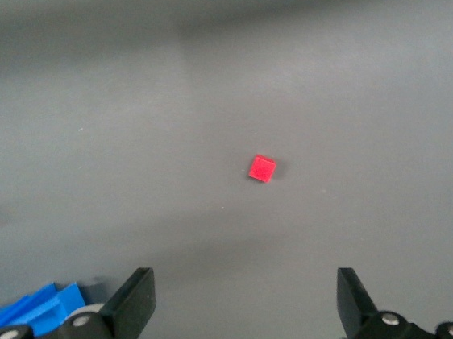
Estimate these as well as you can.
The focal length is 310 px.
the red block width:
4 cm.
